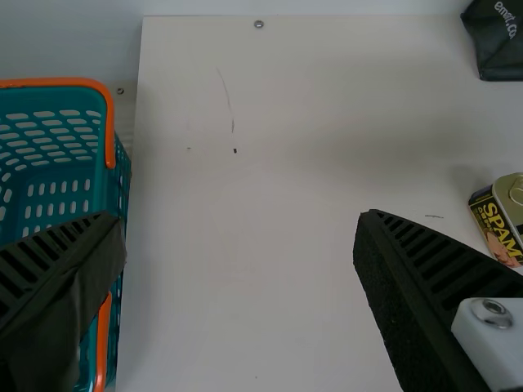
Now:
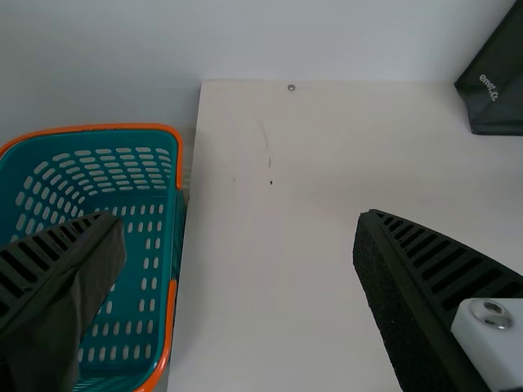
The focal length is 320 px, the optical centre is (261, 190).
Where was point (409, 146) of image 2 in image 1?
[403, 98]
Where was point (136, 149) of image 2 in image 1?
[61, 112]
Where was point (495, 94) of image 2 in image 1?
[513, 27]
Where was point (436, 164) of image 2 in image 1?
[436, 120]
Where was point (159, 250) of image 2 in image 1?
hidden
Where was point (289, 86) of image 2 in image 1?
[256, 23]
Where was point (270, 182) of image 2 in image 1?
[234, 150]
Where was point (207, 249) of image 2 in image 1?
[157, 237]
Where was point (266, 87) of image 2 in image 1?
[228, 25]
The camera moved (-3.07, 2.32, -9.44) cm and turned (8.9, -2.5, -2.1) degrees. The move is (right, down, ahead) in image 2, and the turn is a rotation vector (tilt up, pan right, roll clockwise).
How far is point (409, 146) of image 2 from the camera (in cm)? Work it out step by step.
In image 1: (403, 98)
Lens distortion: small
Corrected for the turn = (403, 98) rotated by (-8.9, 2.5, 2.1) degrees = (418, 154)
Parallax in x = 418 - 409 = 9 px, too small to triangulate
Estimated depth ≈ 53.9 cm
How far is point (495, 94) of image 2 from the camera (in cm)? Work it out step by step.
In image 1: (513, 27)
Lens distortion: small
Corrected for the turn = (513, 27) rotated by (-8.9, 2.5, 2.1) degrees = (524, 90)
Parallax in x = 524 - 495 = 29 px
Pixels from centre = 524 - 261 = 263 px
Depth = (focal length · move right - pixels from centre · move ahead) / parallax = (320 · (-3.07) - 263 · (-9.44)) / 29 = (-982.4 - (-2482.72)) / 29 = 1500.32 / 29 = 51.7 cm
